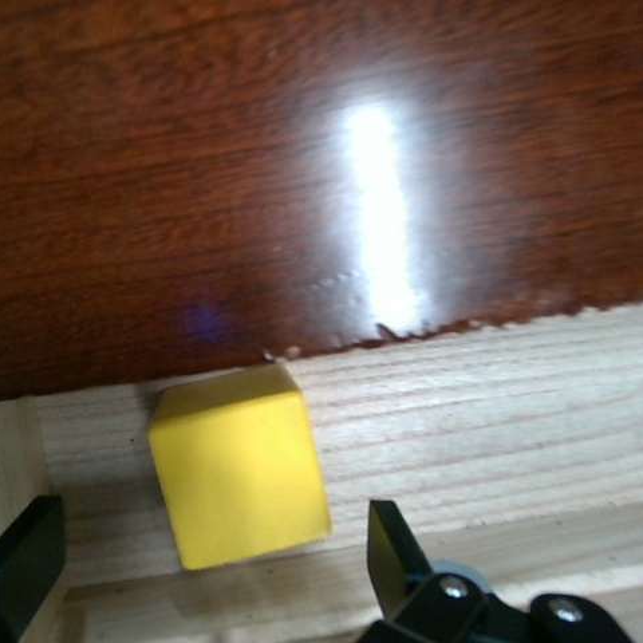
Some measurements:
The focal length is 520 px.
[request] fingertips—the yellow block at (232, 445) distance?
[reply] about 0.022 metres
